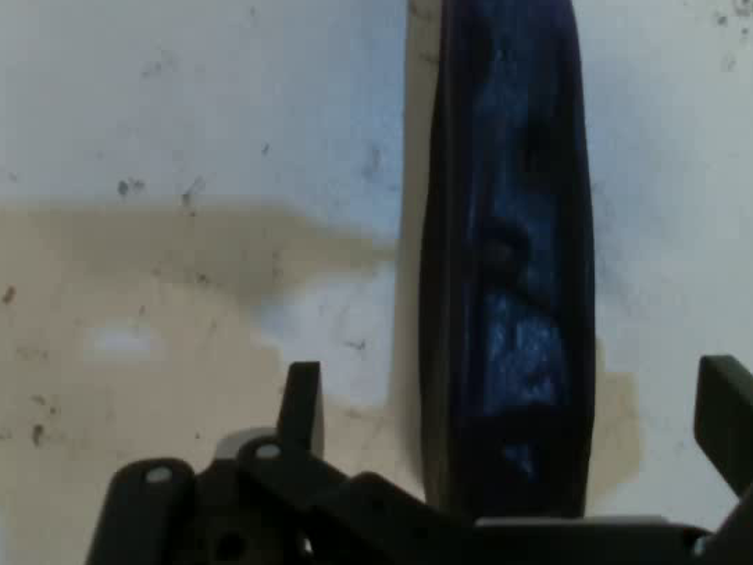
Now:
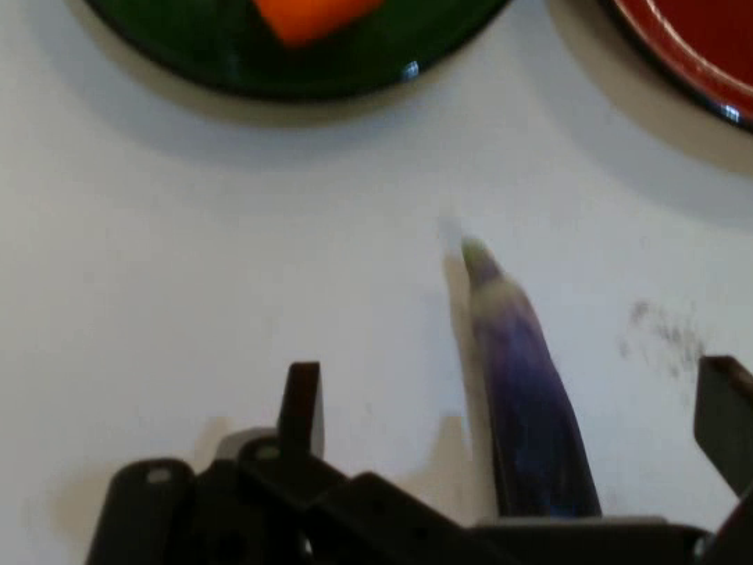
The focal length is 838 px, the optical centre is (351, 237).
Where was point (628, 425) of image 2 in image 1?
[639, 90]
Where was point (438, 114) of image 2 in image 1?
out of view
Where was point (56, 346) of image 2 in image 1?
out of view
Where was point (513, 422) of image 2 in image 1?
[481, 41]
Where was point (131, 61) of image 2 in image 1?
out of view
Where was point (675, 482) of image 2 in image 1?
[687, 178]
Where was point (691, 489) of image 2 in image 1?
[706, 190]
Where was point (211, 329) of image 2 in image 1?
out of view
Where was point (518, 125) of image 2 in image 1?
out of view
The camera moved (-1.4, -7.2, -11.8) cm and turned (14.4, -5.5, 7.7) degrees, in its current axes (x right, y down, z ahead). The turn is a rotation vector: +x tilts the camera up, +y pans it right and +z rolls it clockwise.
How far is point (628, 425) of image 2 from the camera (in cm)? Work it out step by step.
Match in image 1: (639, 90)
Lens distortion: small
With the camera's turn undone = (639, 90) rotated by (-14.4, 5.5, -7.7) degrees = (717, 257)
Parallax in y = 257 − 425 = -168 px
Pixels from centre = 257 − 237 = 20 px
Depth = (focal length × move down − pixels from centre × move ahead) ÷ parallax = (838 × (-7.2) − 20 × (-11.8)) ÷ (-168) = (-6033.6 − (-236)) ÷ (-168) = -5797.6 ÷ (-168) = 34.5 cm
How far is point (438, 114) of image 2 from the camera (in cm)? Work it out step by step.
Match in image 1: out of view, so can't triangulate
Depth ≈ 37.7 cm
